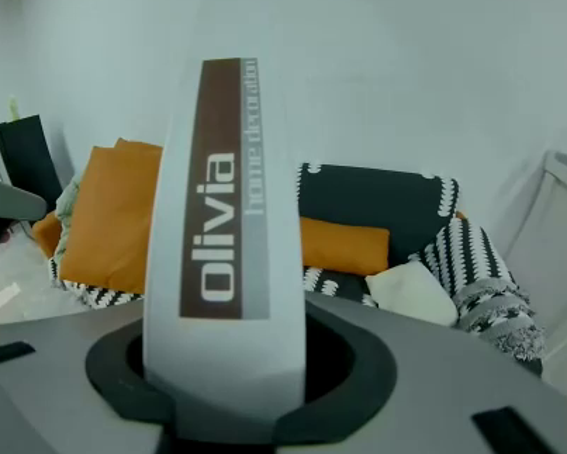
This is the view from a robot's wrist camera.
lens-to-spot at pixel (359,250) distance: 66.7 cm
the spot at pixel (428,93) range from camera: 54.0 cm
the spot at pixel (386,291) distance to camera: 57.0 cm
the spot at pixel (203,295) or the spot at pixel (363,47) in front: the spot at pixel (203,295)
camera proximity the spot at pixel (221,328) vs the spot at pixel (373,33): the spot at pixel (221,328)
3D dist the spot at pixel (373,33) to the spot at pixel (359,250): 67.0 cm
